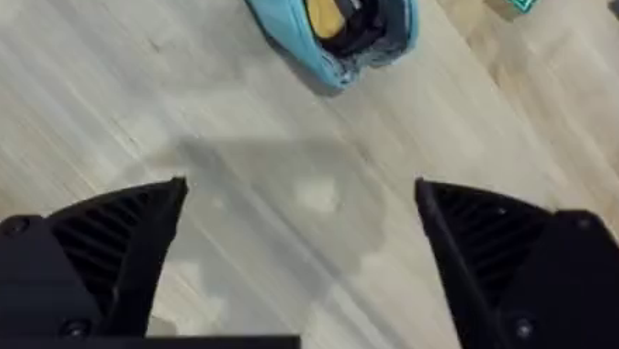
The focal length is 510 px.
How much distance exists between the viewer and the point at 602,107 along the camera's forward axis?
49.5 cm

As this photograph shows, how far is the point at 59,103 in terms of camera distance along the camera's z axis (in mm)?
392

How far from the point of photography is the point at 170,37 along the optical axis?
40.3 cm

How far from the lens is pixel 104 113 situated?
40.0cm

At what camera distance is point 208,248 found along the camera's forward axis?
1.420ft

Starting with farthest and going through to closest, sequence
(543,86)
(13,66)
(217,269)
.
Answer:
(543,86) → (217,269) → (13,66)

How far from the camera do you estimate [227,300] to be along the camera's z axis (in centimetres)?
44.2

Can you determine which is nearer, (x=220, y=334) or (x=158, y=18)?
(x=158, y=18)

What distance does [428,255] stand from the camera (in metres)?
0.476

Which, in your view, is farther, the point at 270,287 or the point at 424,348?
the point at 424,348

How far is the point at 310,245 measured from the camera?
1.480ft

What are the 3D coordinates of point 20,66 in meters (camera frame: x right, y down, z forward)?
(-0.220, -0.082, 0.382)

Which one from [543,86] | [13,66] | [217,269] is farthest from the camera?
[543,86]

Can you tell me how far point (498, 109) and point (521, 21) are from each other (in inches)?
3.20

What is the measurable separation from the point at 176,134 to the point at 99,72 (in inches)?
3.00

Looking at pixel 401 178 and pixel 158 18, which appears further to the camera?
pixel 401 178

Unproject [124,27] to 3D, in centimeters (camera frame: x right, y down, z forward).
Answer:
(-14.5, -11.5, 39.4)

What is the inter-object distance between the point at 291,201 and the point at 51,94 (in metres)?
0.210

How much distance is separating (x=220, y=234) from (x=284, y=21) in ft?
0.608

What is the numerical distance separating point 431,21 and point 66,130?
31.6cm

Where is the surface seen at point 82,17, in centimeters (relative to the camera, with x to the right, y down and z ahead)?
(-17.5, -12.1, 38.7)

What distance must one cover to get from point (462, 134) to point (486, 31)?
94 mm

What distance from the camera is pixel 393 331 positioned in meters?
0.479
